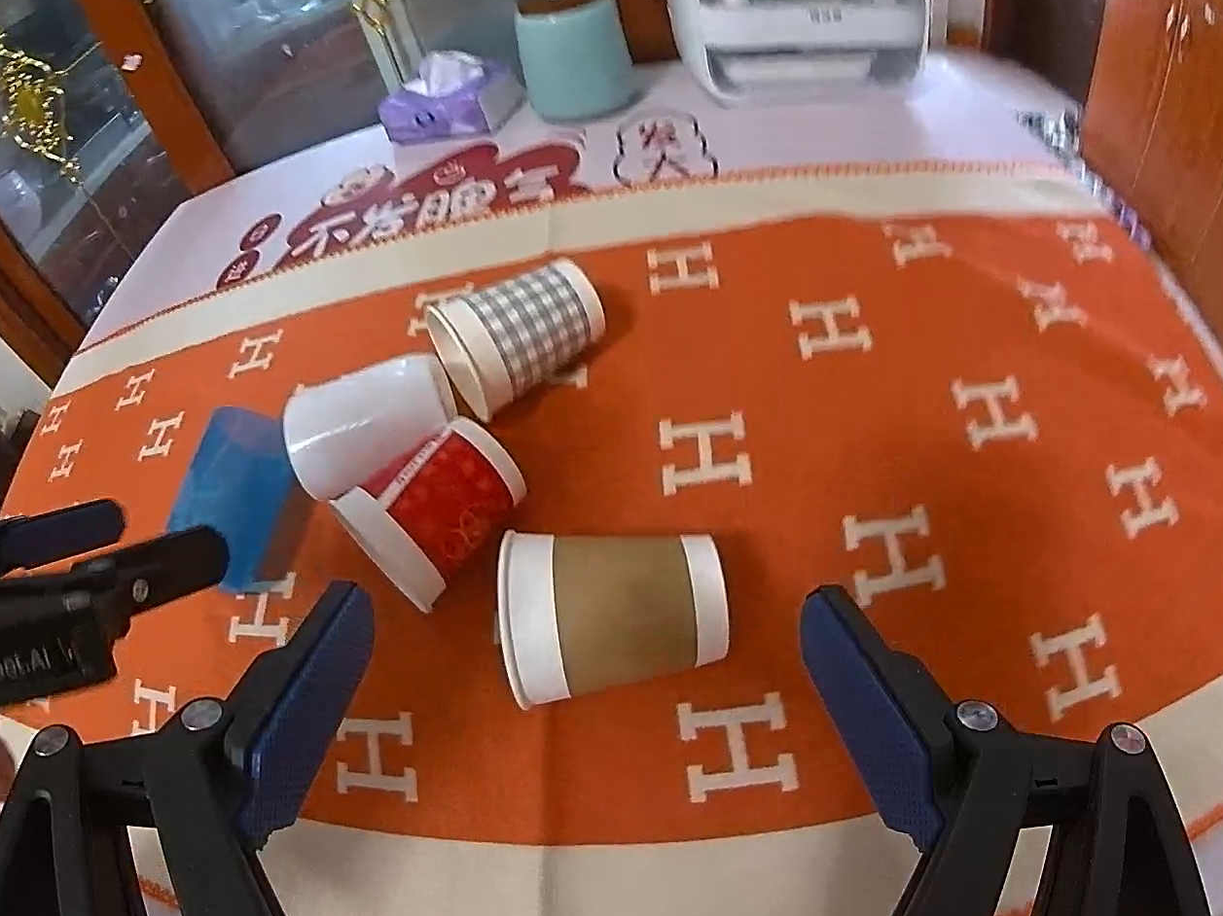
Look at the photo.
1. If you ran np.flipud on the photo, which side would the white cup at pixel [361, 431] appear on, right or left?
left
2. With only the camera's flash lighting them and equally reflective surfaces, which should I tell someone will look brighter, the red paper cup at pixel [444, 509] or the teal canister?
the red paper cup
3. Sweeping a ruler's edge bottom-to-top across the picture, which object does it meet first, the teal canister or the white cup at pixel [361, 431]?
the white cup
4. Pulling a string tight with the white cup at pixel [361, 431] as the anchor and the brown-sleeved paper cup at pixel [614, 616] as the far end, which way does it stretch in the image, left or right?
right
